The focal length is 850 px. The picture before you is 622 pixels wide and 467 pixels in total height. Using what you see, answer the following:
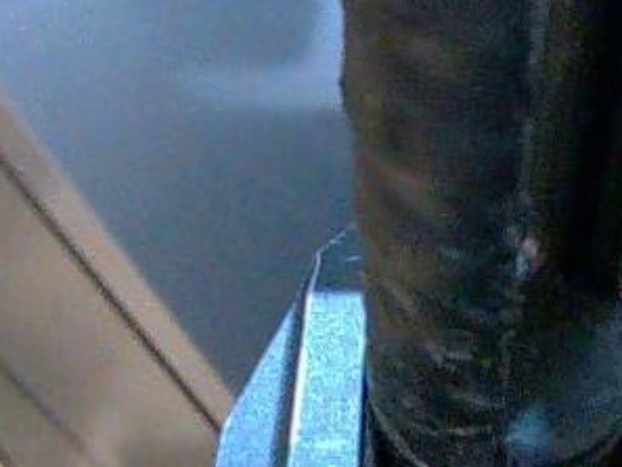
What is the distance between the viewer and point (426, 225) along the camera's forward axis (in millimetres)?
55

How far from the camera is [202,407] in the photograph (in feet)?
2.825

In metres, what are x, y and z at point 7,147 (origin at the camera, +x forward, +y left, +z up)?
(0.651, 0.222, 0.065)

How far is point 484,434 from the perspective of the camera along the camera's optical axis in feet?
0.214

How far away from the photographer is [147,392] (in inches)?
34.45

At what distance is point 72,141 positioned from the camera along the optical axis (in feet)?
2.212

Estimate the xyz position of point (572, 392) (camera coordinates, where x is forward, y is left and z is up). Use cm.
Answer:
(6.6, -2.0, -1.2)

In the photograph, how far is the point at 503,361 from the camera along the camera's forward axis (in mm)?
61

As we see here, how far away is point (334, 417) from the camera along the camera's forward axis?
7.3cm

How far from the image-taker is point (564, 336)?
0.067m

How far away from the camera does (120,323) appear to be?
2.588 ft

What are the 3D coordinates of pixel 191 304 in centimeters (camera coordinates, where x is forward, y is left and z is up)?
(78.8, 10.4, -6.2)
